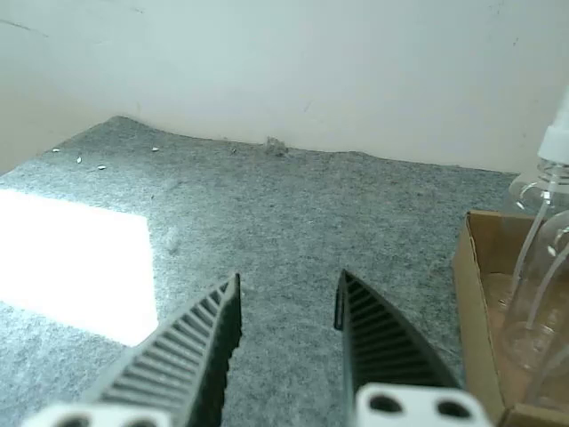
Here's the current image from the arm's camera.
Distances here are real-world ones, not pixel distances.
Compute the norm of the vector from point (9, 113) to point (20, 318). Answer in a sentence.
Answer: As the crow flies, point (9, 113) to point (20, 318) is 49.8 cm.
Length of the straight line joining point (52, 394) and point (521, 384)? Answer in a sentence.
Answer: Point (521, 384) lies at a distance from point (52, 394) of about 27.7 cm.
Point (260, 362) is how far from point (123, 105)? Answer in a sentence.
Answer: The distance separating point (123, 105) and point (260, 362) is roughly 44.7 cm.
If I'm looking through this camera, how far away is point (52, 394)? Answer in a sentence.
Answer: From the lens, point (52, 394) is about 24.1 cm away.
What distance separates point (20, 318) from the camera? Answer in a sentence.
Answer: The depth at point (20, 318) is 29.2 cm.
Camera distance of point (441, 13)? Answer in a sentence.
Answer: Point (441, 13) sits 37.7 cm from the camera.
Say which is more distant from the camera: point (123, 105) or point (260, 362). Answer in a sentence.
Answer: In terms of distance to the camera, between point (123, 105) and point (260, 362) the larger belongs to point (123, 105).
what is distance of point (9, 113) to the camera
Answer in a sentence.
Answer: The depth of point (9, 113) is 64.9 cm.
